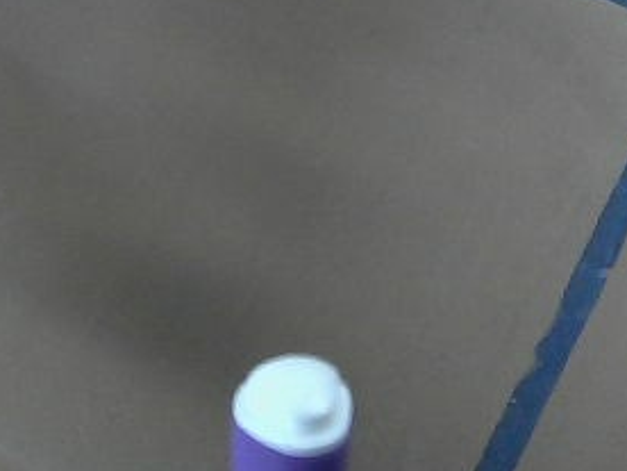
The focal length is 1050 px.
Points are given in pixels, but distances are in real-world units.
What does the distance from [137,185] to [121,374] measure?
0.064 meters

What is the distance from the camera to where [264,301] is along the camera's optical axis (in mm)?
339

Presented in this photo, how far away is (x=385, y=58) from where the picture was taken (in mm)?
366

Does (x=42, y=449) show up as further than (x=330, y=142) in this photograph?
No

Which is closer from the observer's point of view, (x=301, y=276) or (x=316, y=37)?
(x=301, y=276)

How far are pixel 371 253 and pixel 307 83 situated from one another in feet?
0.211

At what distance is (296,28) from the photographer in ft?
1.209

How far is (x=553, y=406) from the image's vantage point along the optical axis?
0.334 metres

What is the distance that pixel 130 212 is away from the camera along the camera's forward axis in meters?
0.346

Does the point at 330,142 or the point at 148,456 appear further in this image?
the point at 330,142

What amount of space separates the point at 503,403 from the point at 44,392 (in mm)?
143

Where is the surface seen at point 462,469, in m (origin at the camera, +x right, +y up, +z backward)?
(0.045, -0.071, -0.327)

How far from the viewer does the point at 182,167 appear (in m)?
0.352

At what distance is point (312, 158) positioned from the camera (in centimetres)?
35.4

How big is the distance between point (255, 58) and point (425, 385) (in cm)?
12.5

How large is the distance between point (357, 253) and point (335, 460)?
0.662 ft

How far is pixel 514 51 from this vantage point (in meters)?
0.368

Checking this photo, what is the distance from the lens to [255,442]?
14.2 centimetres

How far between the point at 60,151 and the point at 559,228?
16.8 centimetres

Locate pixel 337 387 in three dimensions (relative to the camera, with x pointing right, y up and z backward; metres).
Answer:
(0.003, -0.021, -0.144)

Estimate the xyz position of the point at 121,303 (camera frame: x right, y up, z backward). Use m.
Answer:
(-0.062, -0.022, -0.337)
